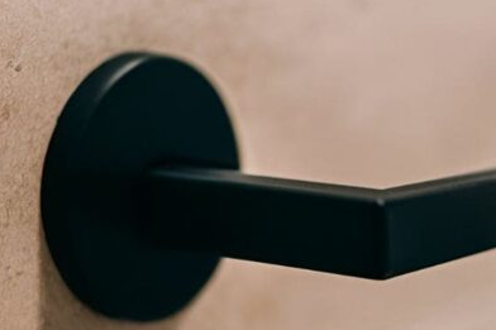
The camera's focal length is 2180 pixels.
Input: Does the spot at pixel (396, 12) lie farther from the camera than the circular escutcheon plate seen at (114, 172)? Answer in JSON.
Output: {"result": true}
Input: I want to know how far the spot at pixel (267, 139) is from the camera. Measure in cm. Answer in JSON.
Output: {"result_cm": 44.7}
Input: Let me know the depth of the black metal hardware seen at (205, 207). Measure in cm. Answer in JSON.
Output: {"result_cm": 38.9}
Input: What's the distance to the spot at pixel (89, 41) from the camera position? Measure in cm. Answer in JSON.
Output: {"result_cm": 39.7}
